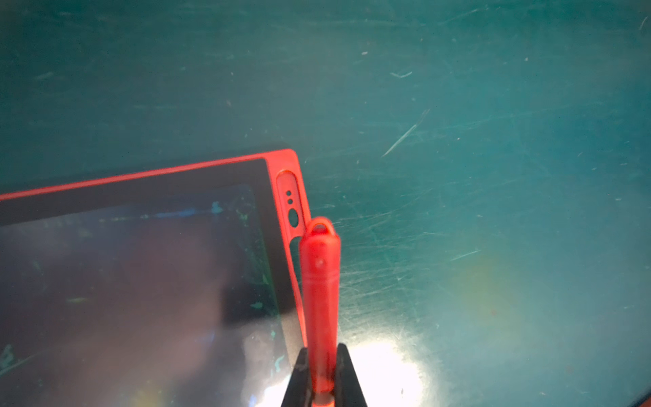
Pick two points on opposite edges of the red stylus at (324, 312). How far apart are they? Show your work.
Physical size: about 1.1 cm
Opposite edges: (304, 312), (337, 312)
Size in pixels = 337 - 304 = 33 px
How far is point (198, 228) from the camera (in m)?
0.105
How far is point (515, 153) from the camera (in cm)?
13.9
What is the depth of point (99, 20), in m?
0.097
